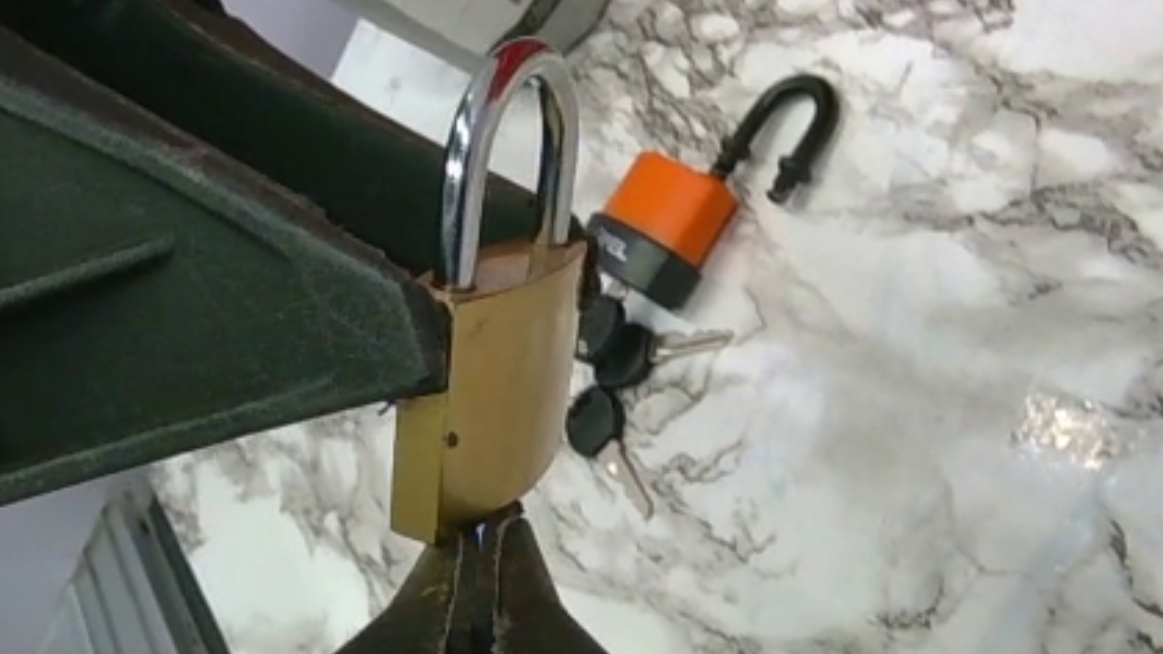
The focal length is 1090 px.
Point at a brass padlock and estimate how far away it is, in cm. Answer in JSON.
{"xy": [477, 439], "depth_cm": 12.9}
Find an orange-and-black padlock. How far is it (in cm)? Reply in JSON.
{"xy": [663, 223], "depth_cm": 33.8}
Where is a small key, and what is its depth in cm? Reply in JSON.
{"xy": [593, 417], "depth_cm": 35.9}
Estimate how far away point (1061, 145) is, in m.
0.264
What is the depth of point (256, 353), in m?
0.125
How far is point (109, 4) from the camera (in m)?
0.169
